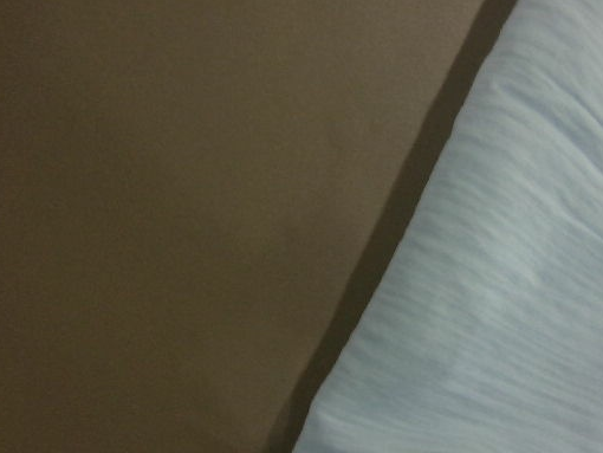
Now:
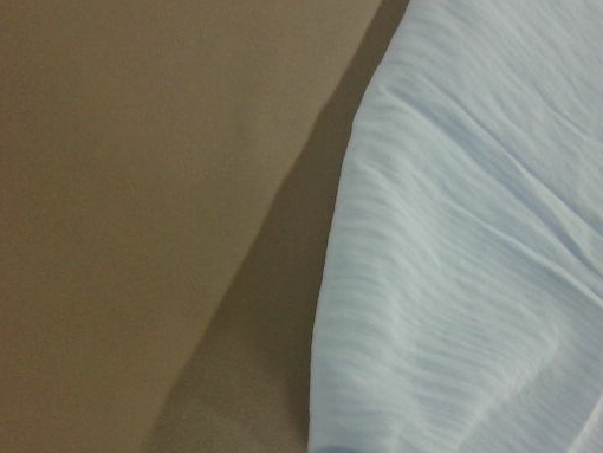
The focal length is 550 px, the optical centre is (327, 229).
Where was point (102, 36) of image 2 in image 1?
[185, 24]
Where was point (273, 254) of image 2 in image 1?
[368, 276]
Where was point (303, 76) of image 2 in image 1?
[406, 71]
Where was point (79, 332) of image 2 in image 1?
[154, 364]
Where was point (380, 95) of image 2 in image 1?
[491, 93]
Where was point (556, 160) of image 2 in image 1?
out of view
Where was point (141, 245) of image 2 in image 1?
[223, 265]
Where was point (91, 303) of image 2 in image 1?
[167, 330]
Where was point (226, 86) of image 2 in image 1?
[320, 83]
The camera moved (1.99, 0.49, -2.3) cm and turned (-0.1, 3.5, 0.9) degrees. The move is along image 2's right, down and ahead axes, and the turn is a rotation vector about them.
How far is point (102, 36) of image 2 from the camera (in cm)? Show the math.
Same point in image 1: (185, 24)
Lens distortion: small
Without the rotation = (185, 24) rotated by (0.1, -3.5, -0.9) degrees = (145, 22)
Disparity in x = 145 - 102 = 43 px
Pixels from centre = 145 - 327 = -182 px
Depth = (focal length × move right - pixels from centre × move ahead) / disparity = (550 × 1.99 - (-182) × (-2.3)) / 43 = (1094.5 - 418.6) / 43 = 675.9 / 43 = 15.7 cm
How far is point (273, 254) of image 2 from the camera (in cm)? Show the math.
Same point in image 1: (368, 276)
Lens distortion: small
Without the rotation = (368, 276) rotated by (0.1, -3.5, -0.9) degrees = (335, 275)
Disparity in x = 335 - 273 = 62 px
Pixels from centre = 335 - 327 = 8 px
Depth = (focal length × move right - pixels from centre × move ahead) / disparity = (550 × 1.99 - 8 × (-2.3)) / 62 = (1094.5 - (-18.4)) / 62 = 1112.9 / 62 = 18.0 cm
